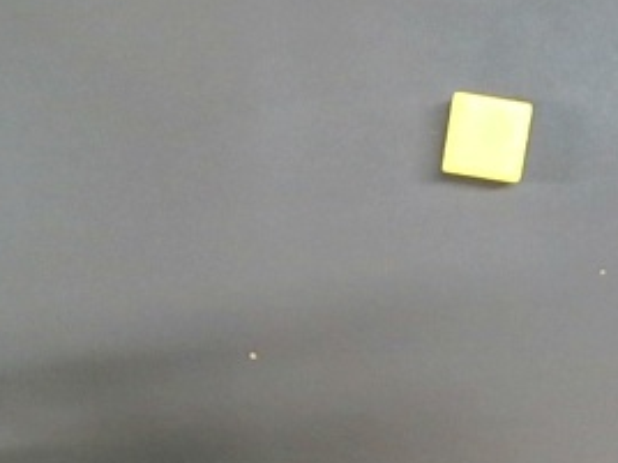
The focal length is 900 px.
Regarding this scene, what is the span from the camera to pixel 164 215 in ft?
2.066

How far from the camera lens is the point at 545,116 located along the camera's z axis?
579 millimetres

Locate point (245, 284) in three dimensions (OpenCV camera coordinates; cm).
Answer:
(-4.1, 3.7, 62.3)

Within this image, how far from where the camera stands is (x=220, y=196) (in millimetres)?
622

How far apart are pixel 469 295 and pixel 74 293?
27.0 centimetres

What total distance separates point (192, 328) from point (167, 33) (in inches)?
7.76

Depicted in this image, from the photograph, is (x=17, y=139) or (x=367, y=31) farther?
(x=17, y=139)

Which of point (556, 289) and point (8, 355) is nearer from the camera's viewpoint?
point (556, 289)

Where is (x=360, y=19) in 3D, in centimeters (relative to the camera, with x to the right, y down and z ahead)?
(3.5, -13.8, 59.7)

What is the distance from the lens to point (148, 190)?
63.1 cm

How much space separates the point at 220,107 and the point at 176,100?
0.097 ft

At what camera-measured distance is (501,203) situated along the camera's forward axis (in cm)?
58.8

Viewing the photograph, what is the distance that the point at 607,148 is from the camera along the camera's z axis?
573 mm

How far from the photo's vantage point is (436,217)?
597 mm

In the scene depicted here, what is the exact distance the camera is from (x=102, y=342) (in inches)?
25.37

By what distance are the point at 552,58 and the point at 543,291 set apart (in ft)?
0.506

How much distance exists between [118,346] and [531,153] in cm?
31.2

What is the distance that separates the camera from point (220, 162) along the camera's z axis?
0.621 m

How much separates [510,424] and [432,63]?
0.251 metres

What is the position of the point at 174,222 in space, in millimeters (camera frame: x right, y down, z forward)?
(-89, -5, 629)

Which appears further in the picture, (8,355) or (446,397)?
(8,355)
